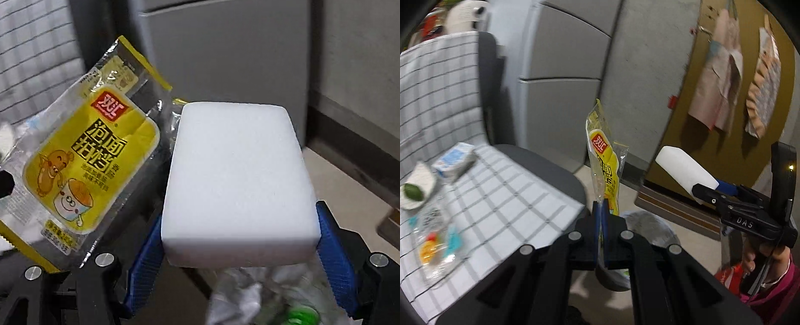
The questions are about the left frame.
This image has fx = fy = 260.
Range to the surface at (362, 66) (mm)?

approximately 664 mm

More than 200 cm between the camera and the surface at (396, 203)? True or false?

false

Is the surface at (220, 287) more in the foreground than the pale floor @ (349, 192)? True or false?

true

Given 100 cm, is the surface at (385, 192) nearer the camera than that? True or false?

true

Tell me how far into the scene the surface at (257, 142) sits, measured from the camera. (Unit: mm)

approximately 137 mm

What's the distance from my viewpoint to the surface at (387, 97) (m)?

approximately 0.629 m

